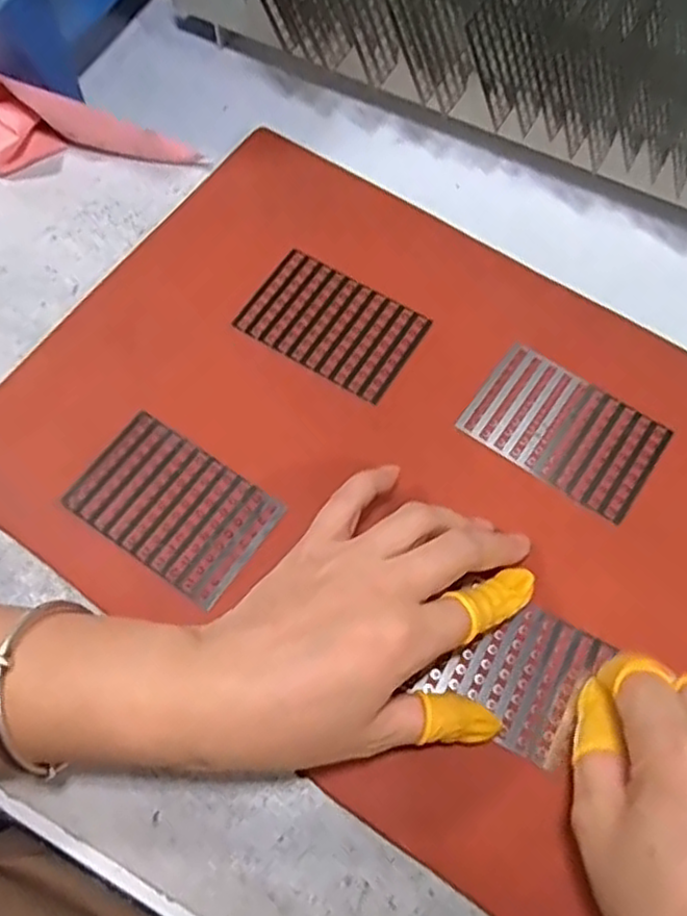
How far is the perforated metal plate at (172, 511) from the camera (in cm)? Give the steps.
Edges: (101, 452), (249, 560)
Real span ≈ 8.1 cm
Span in the image = √((249 − 101)² + (560 − 452)²) = 183 px
Focal length ≈ 720 px
Distance = focal length × real span ÷ span in the image = 720 × 8.1 ÷ 183 = 31.9 cm
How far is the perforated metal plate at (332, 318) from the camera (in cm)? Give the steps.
Edges: (262, 285), (405, 364)
Real span ≈ 8.2 cm
Span in the image = √((405 − 262)² + (364 − 285)²) = 163 px
Distance = focal length × real span ÷ span in the image = 720 × 8.2 ÷ 163 = 36.2 cm
